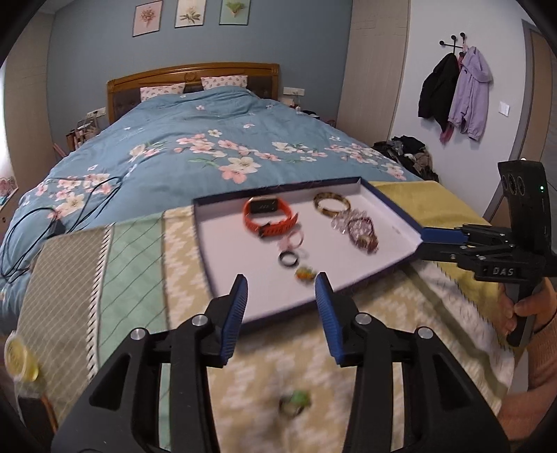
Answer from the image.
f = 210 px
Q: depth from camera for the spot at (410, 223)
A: The depth is 291 mm.
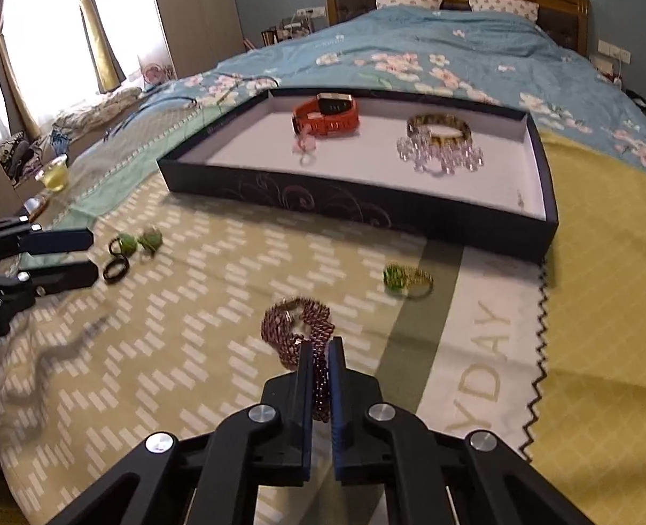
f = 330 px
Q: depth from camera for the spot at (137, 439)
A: The depth is 117 mm.
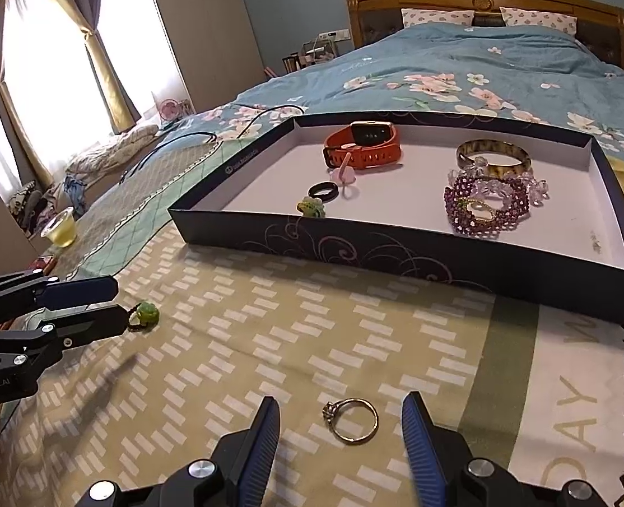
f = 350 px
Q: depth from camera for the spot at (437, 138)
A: The depth is 287 mm.
